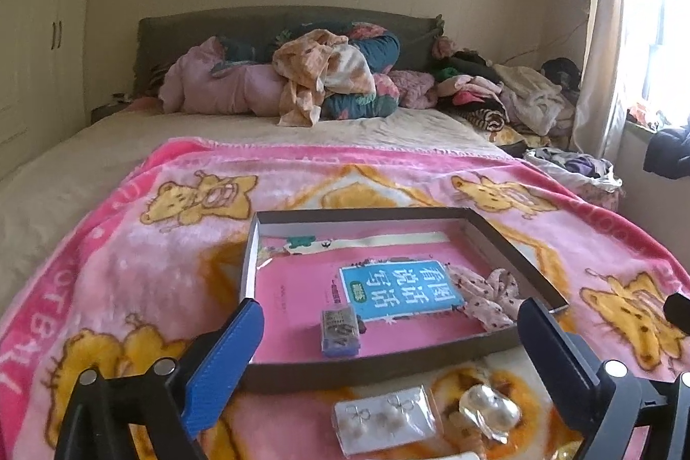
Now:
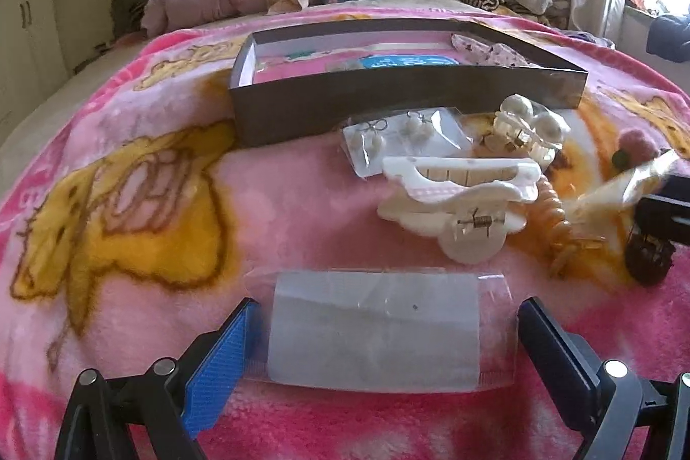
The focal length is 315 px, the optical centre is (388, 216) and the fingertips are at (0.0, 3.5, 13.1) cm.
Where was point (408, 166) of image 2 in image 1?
out of view
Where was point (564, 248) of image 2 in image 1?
out of view
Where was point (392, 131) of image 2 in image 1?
[374, 414]
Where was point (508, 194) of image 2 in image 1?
out of view
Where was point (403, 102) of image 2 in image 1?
[387, 371]
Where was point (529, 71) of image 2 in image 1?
[507, 332]
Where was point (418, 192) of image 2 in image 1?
out of view
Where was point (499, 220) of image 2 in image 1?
out of view
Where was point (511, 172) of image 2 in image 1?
out of view
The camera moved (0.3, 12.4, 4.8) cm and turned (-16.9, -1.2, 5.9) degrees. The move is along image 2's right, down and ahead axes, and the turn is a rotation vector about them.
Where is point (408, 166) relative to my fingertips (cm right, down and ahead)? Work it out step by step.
Same point in image 1: out of view, so can't triangulate
Depth ≈ 12.7 cm
Right of the camera = (x - centre x) * depth / focal length = (408 - 388) * 12.7 / 315 = 0.8 cm
Down from the camera = (y - centre y) * depth / focal length = (166 - 216) * 12.7 / 315 = -2.0 cm
Offset = (right, down, depth) - fingertips = (0.8, -2.0, 12.7) - (0.0, 3.5, 13.1) = (0.8, -5.5, -0.4) cm
Would the fingertips close on that exact spot? no
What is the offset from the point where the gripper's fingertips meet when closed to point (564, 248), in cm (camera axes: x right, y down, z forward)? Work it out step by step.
Same point in image 1: out of view, so can't triangulate
Depth ≈ 11.9 cm
Right of the camera ≈ 7.6 cm
Down from the camera ≈ 1.4 cm
Offset = (right, down, depth) - fingertips = (7.6, 1.4, 11.9) - (0.0, 3.5, 13.1) = (7.6, -2.1, -1.2) cm
Would the fingertips close on that exact spot? no
